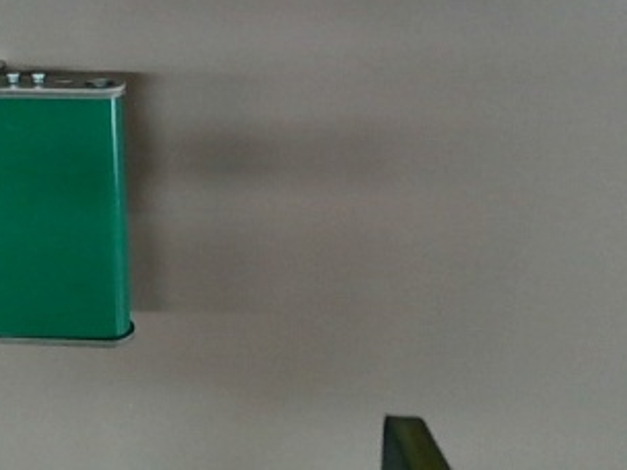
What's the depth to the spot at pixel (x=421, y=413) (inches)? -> The depth of the spot at pixel (x=421, y=413) is 23.5in.
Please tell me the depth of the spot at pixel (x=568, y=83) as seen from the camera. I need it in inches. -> The distance from the camera to the spot at pixel (x=568, y=83) is 19.4in.
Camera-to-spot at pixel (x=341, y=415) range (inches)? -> From where the picture was taken, the spot at pixel (x=341, y=415) is about 23.4in away.
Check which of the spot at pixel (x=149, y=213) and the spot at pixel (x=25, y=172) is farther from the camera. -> Comparing the spot at pixel (x=25, y=172) and the spot at pixel (x=149, y=213), the more distant object is the spot at pixel (x=149, y=213).
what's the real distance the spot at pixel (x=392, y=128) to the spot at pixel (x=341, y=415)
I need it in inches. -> The distance of the spot at pixel (x=392, y=128) from the spot at pixel (x=341, y=415) is about 8.6in.
